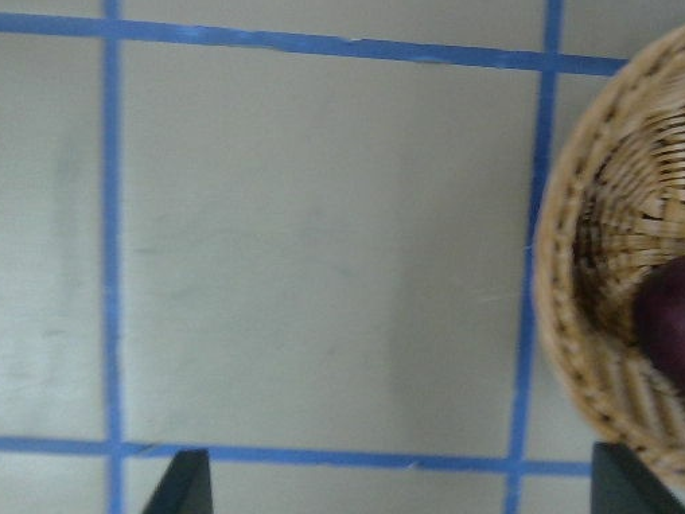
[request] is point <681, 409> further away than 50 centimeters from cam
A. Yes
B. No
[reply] B.
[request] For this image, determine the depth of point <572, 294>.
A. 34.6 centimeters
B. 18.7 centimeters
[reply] A.
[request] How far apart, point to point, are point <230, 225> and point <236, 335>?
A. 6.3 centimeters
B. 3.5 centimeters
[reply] A.
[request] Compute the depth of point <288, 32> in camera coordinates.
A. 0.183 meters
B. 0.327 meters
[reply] B.
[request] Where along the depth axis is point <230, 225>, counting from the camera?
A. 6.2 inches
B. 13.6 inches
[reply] B.
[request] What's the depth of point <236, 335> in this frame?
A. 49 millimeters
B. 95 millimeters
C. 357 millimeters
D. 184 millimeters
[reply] C.
